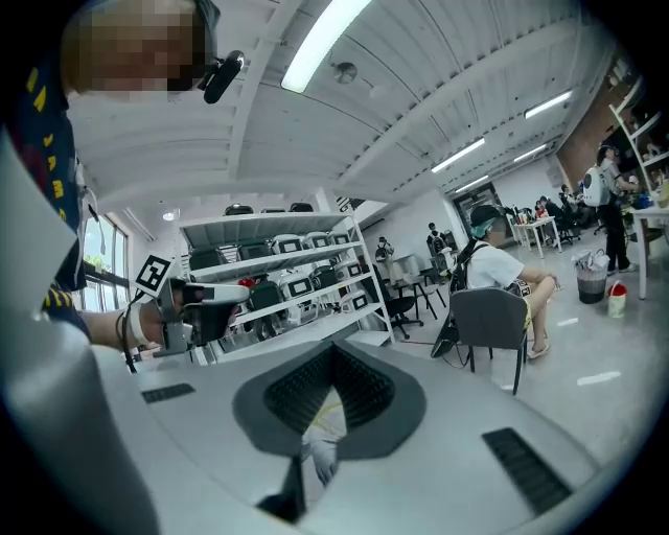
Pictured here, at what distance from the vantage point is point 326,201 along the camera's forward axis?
8.498ft

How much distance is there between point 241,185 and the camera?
1.896 m

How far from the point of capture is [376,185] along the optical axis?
3.691m

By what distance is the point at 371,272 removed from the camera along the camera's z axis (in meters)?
2.037

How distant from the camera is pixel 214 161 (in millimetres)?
1546

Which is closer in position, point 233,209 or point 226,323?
point 226,323

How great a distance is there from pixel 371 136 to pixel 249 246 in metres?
2.363

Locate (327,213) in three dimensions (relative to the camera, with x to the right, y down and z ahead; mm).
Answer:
(-93, -611, 1880)

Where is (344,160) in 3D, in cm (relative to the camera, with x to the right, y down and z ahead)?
(16.0, -180.3, 247.0)

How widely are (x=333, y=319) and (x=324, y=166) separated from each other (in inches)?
97.18

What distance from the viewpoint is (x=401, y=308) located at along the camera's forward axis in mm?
2070

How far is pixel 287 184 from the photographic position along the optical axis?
2.282 m

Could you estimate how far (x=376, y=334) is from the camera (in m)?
2.060

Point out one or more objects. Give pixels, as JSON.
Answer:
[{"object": "grey clothing", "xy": [319, 455]}]

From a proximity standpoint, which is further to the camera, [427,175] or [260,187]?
[427,175]

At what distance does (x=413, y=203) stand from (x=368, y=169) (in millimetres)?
2572

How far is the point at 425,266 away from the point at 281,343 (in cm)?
480.5

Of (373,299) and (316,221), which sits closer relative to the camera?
(316,221)
